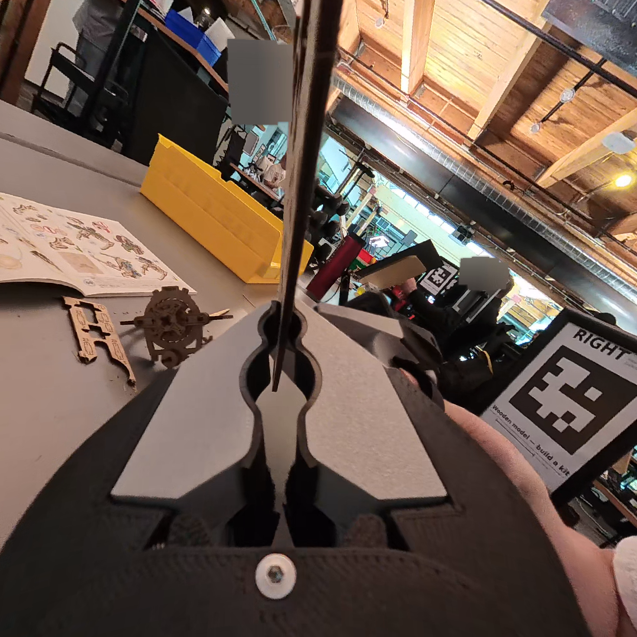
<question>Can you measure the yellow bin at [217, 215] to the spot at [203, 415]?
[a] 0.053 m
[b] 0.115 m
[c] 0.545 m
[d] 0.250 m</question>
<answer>c</answer>
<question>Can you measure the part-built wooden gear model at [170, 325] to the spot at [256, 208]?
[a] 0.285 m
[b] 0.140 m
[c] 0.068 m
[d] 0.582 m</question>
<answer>d</answer>
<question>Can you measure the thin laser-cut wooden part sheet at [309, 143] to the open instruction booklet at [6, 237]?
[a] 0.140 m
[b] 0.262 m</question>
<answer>b</answer>
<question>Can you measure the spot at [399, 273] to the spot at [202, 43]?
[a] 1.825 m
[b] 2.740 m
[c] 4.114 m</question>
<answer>a</answer>
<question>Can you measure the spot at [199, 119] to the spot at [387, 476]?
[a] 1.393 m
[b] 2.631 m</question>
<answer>a</answer>
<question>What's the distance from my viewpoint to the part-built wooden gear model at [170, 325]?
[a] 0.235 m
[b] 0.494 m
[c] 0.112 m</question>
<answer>a</answer>
